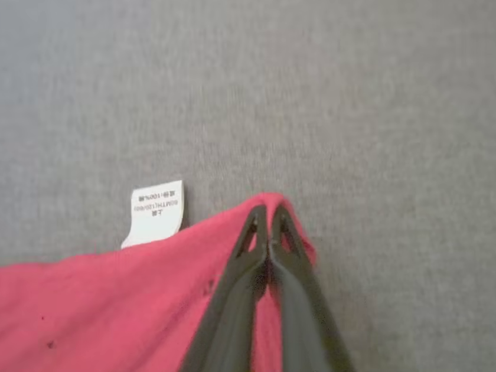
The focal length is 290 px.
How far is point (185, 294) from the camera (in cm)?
12.9
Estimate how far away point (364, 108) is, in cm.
14.2
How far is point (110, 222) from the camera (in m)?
0.138
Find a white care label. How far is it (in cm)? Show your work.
Location: (155, 200)
Opposite edges: (146, 187), (156, 240)
Size in the image = √((156 − 146)² + (240 − 187)²) = 54 px
Physical size ≈ 2.6 cm
Distance from the camera = focal length × physical size / size in the image = 290 × 2.6 / 54 = 14.0 cm
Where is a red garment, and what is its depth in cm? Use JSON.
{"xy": [92, 315], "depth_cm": 13.0}
